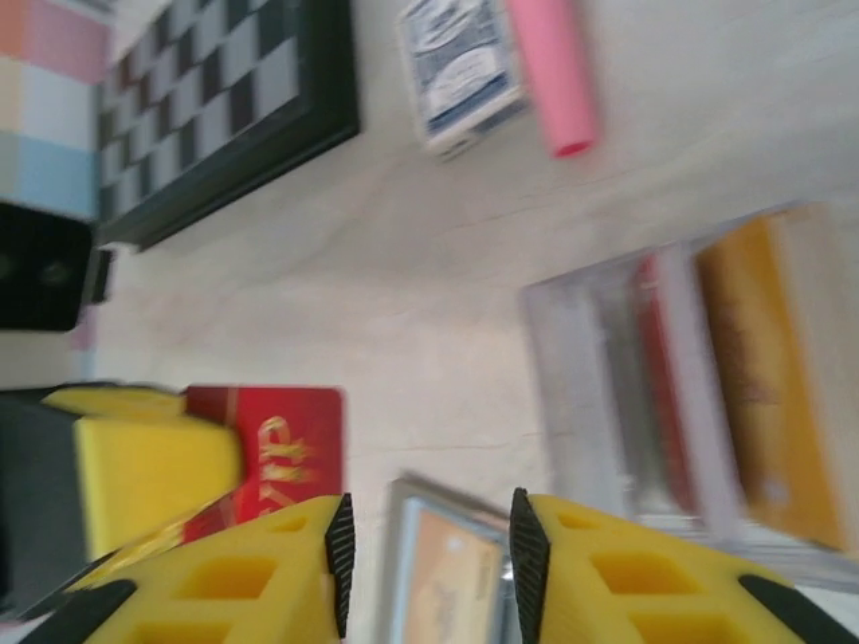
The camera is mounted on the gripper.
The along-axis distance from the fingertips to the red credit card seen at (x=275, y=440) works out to 0.043 m.
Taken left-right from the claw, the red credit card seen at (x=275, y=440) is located 0.041 m to the left.
